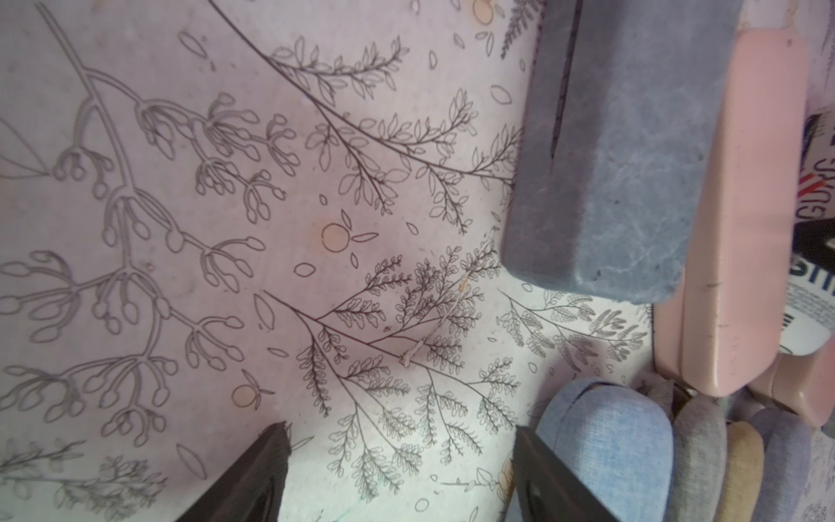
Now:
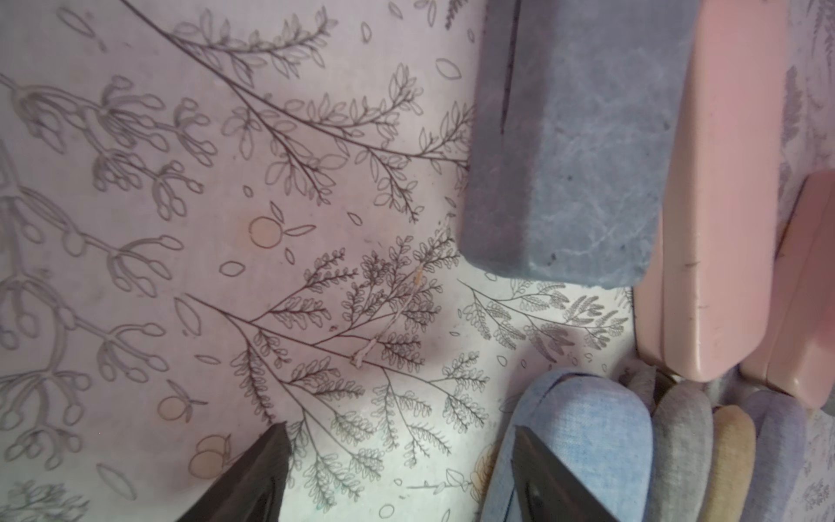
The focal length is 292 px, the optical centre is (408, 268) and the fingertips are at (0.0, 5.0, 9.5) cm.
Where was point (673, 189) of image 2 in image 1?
[701, 214]
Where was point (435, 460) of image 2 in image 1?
[468, 458]
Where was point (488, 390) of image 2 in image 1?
[519, 395]
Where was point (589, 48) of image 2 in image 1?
[640, 87]
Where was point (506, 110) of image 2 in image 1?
[557, 137]
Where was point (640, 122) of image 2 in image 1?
[678, 153]
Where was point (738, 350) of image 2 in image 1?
[752, 368]
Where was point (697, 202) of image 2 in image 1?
[722, 227]
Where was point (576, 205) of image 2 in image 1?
[620, 227]
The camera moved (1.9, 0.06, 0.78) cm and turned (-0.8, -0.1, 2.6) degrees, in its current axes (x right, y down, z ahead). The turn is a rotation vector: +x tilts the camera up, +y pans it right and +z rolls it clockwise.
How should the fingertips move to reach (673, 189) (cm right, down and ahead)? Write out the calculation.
Match in image 1: (701, 214)
Lens distortion: small
With the camera's turn undone = (701, 214) rotated by (0.8, 0.1, -2.6) degrees = (700, 196)
Shift in x = 700 − 673 = 27 px
Pixels from centre = 700 − 408 = 292 px
Depth = (focal length × move right − pixels from centre × move ahead) / shift = (292 × 1.9 − 292 × 0.78) / 27 = (554.8 − 227.76) / 27 = 327.04 / 27 = 12.1 cm
Right of the camera ≈ 11.0 cm
Down from the camera ≈ -3.1 cm
Offset = (right, down, depth) − fingertips = (11.0, -3.1, 12.1) − (0.0, 5.0, 9.5) = (11.0, -8.1, 2.6) cm
Would closing now pinch that exact spot? no
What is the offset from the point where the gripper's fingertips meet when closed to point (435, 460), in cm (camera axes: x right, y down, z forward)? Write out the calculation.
Match in image 1: (468, 458)
Lens distortion: small
With the camera's turn undone = (468, 458) rotated by (0.8, 0.1, -2.6) degrees = (476, 449)
Shift in x = 476 − 435 = 41 px
Pixels from centre = 476 − 408 = 68 px
Depth = (focal length × move right − pixels from centre × move ahead) / shift = (292 × 1.9 − 68 × 0.78) / 41 = (554.8 − 53.04) / 41 = 501.76 / 41 = 12.2 cm
Right of the camera ≈ 1.1 cm
Down from the camera ≈ 7.5 cm
Offset = (right, down, depth) − fingertips = (1.1, 7.5, 12.2) − (0.0, 5.0, 9.5) = (1.1, 2.5, 2.7) cm
Would closing now pinch that exact spot? no
